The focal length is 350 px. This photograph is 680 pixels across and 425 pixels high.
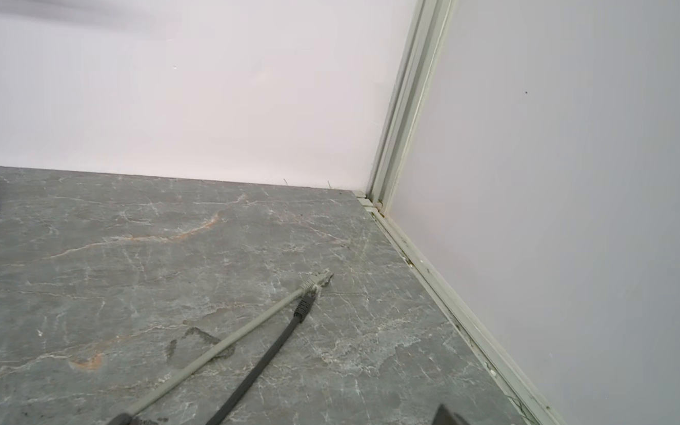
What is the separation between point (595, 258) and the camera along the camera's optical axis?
0.329m

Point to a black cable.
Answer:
(249, 380)

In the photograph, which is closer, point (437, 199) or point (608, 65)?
point (608, 65)

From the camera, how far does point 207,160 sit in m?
0.506

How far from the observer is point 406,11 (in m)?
0.525

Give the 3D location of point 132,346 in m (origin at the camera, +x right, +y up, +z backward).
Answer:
(-0.152, -0.092, -0.227)

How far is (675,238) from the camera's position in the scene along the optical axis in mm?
285

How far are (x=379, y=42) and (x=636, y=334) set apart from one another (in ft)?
1.406

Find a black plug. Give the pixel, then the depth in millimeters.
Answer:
(304, 307), 294 millimeters

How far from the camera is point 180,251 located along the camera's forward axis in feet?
1.091

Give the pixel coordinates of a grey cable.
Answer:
(194,366)

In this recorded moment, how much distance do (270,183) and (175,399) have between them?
387mm

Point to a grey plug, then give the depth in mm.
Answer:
(318, 279), 334 mm

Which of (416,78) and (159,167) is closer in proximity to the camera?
(159,167)

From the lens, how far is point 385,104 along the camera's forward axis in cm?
57.4

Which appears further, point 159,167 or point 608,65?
point 159,167

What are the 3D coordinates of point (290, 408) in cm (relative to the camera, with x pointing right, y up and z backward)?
(-3.4, -12.4, -22.3)

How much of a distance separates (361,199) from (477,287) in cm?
22.0

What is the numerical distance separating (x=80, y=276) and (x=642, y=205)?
18.02 inches

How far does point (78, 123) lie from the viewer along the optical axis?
0.423 meters

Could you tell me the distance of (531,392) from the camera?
0.357 m
